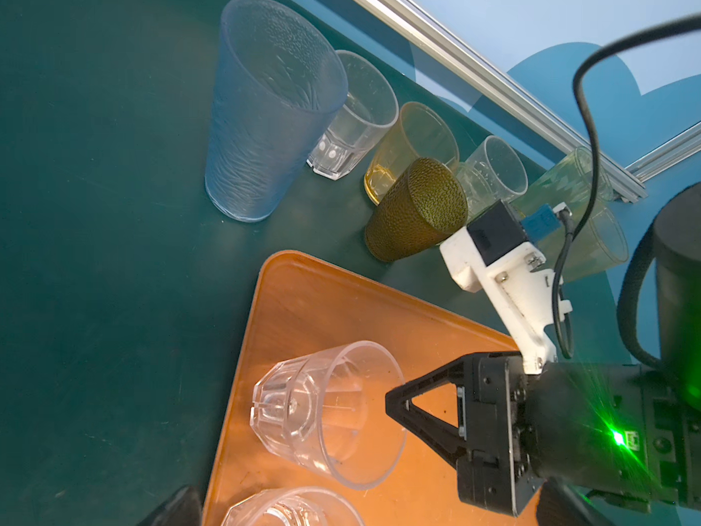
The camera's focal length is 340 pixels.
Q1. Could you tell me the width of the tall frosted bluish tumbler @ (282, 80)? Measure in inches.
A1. 3.2 in

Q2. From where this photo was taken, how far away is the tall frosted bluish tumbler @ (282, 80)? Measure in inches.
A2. 10.4 in

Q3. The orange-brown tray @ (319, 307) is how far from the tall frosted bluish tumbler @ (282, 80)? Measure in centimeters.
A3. 17.8 cm

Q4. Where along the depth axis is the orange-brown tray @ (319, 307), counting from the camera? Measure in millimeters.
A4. 320 mm

